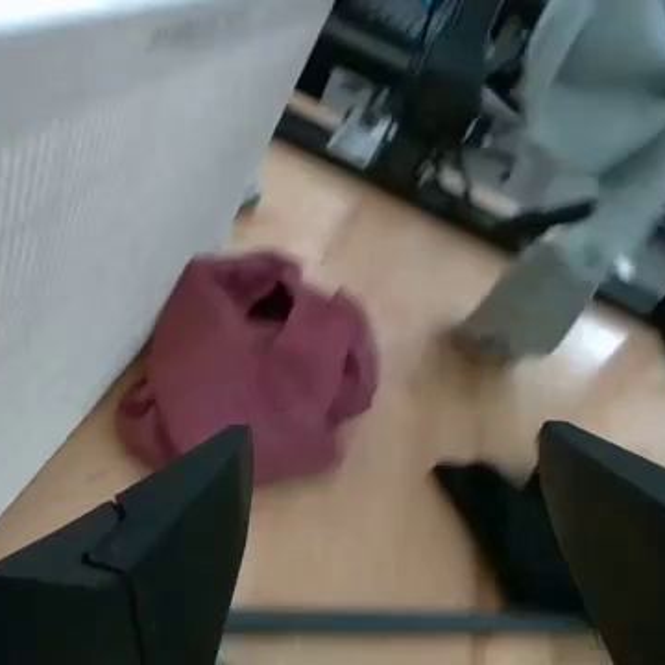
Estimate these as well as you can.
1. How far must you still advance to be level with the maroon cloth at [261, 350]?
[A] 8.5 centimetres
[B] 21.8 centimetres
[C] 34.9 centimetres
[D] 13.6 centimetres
[B] 21.8 centimetres
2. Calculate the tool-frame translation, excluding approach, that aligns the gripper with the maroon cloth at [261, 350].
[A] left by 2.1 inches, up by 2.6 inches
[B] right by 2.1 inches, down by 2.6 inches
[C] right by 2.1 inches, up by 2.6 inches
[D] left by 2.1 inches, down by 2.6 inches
[D] left by 2.1 inches, down by 2.6 inches
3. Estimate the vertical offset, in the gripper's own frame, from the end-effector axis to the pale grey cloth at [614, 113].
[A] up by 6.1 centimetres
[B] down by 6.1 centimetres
[A] up by 6.1 centimetres
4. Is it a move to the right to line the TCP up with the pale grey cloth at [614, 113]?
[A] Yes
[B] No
[A] Yes
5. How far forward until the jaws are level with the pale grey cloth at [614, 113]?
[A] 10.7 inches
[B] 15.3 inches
[A] 10.7 inches
